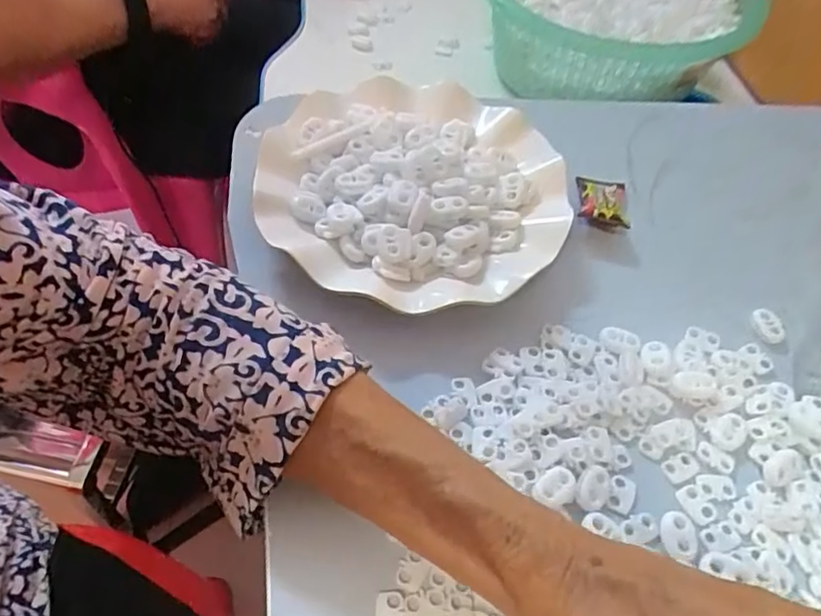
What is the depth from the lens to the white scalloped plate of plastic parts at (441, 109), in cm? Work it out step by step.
Edge pixels: (251, 199), (569, 199)
Real span parallel to the image plane ≈ 19.6 cm
Span in pixels = 569 - 251 = 318 px
Focal length ≈ 590 px
Depth = focal length * real span / span in pixels = 590 * 19.6 / 318 = 36.4 cm
